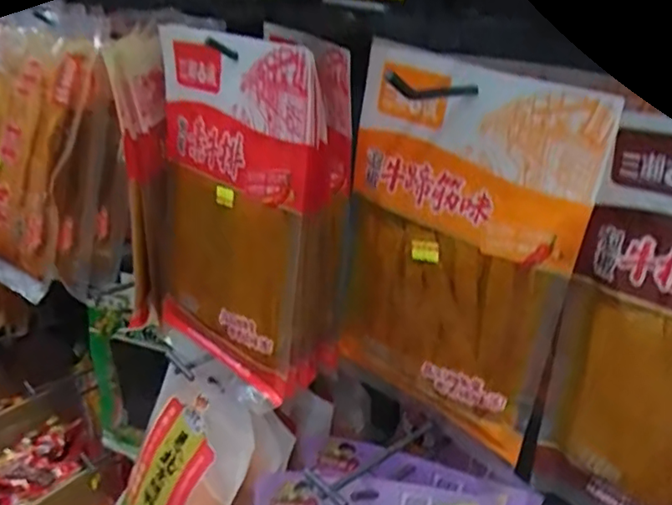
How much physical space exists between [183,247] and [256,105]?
163mm

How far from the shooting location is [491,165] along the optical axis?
370mm

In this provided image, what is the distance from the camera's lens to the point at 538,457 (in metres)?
0.42

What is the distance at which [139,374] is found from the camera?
736mm

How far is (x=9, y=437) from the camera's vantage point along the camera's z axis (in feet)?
4.25

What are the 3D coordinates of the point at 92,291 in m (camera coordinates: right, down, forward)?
(-0.257, 0.041, 0.642)

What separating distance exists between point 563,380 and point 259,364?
218mm

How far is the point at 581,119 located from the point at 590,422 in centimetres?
19.5

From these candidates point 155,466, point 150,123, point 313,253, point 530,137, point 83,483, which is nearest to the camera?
point 530,137

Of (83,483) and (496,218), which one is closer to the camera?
(496,218)

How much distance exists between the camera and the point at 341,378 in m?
0.53

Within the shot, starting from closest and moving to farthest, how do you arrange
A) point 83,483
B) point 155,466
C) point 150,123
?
point 150,123 < point 155,466 < point 83,483

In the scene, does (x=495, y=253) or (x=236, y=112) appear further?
(x=236, y=112)

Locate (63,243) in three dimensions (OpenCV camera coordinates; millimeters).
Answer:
(-273, -9, 608)

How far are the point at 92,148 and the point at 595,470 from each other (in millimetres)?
499

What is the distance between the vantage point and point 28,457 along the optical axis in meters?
1.27

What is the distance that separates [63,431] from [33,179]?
3.046 ft

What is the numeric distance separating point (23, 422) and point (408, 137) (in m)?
1.23

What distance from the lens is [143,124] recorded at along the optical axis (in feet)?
1.58

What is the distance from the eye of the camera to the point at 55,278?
0.62 metres

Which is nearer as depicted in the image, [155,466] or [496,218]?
[496,218]

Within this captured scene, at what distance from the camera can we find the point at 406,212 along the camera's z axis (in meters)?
0.42

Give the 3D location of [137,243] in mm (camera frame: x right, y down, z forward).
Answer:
(-171, -8, 523)
